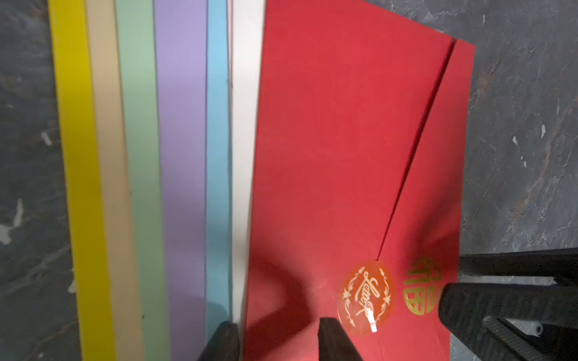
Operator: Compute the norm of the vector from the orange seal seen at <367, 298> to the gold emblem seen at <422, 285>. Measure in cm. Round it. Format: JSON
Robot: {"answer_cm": 4}
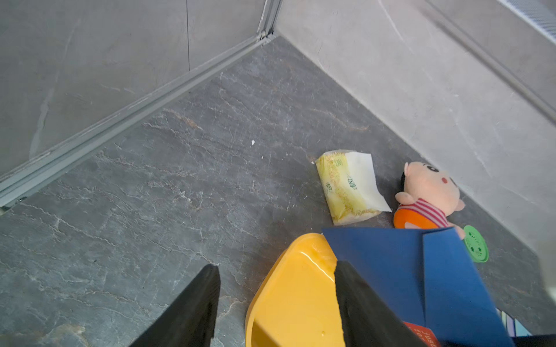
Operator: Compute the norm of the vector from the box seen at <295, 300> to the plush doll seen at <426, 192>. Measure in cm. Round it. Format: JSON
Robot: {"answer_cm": 32}
